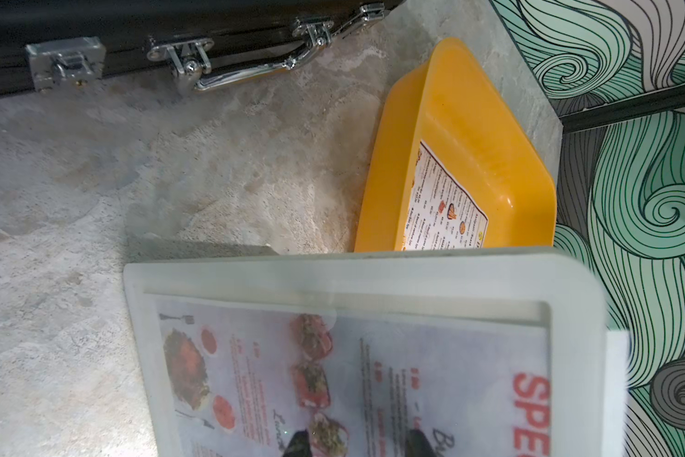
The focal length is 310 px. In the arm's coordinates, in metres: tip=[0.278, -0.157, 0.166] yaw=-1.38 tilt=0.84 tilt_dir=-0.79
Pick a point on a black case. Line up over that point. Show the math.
Black case: pixel (2, 34)
Where the gripper would land: (274, 387)
Offset right in the picture ≈ -0.079 m
Offset up in the picture ≈ 0.127 m
Picture right, in the arm's axes = (cos(yaw), sin(yaw)) = (cos(-1.38), sin(-1.38)) = (0.190, -0.982)
Picture up, in the arm's axes = (-sin(yaw), cos(yaw)) = (0.982, 0.190)
Move = offset right × picture right + offset up × picture up = -0.079 × (0.190, -0.982) + 0.127 × (0.982, 0.190) = (0.110, 0.102) m
Target = tip + move = (0.278, -0.157) + (0.110, 0.102) = (0.388, -0.055) m
Length of the move = √(0.110² + 0.102²) = 0.150 m
Lined up before moving (within 0.02 m)? 0.150 ≥ 0.02, so no
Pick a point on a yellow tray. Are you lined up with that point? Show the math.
Yellow tray: pixel (447, 111)
Where the gripper would land: (274, 387)
Offset right in the picture ≈ 0.263 m
Offset up in the picture ≈ 0.207 m
Picture right, in the arm's axes = (cos(yaw), sin(yaw)) = (cos(-1.38), sin(-1.38)) = (0.190, -0.982)
Picture up, in the arm's axes = (-sin(yaw), cos(yaw)) = (0.982, 0.190)
Move = offset right × picture right + offset up × picture up = 0.263 × (0.190, -0.982) + 0.207 × (0.982, 0.190) = (0.253, -0.219) m
Target = tip + move = (0.278, -0.157) + (0.253, -0.219) = (0.531, -0.376) m
Length of the move = √(0.253² + (-0.219)²) = 0.335 m
Lined up (within 0.02 m)? 0.335 ≥ 0.02, so no
